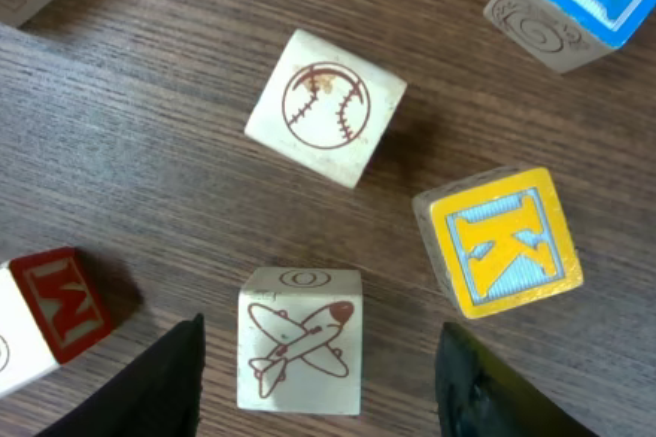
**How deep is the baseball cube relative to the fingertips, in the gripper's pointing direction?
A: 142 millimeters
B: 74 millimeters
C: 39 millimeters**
C

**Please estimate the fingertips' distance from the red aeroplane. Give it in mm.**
22 millimeters

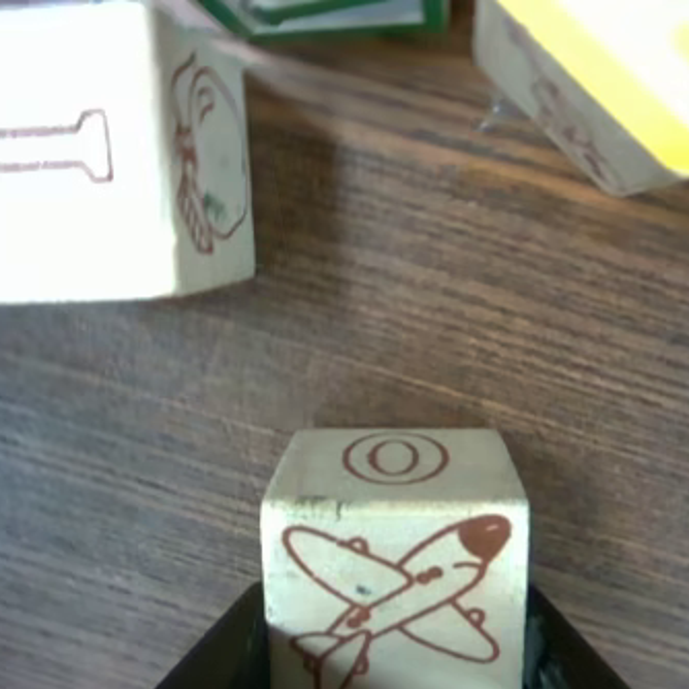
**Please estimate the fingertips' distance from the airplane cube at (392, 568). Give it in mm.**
20 millimeters

